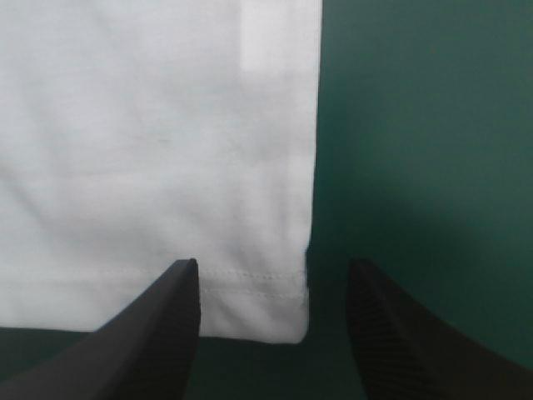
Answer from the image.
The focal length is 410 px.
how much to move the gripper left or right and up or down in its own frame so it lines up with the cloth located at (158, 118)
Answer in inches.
Left 1.4 inches / up 1.8 inches.
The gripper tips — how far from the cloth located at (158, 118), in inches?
2.6 inches.
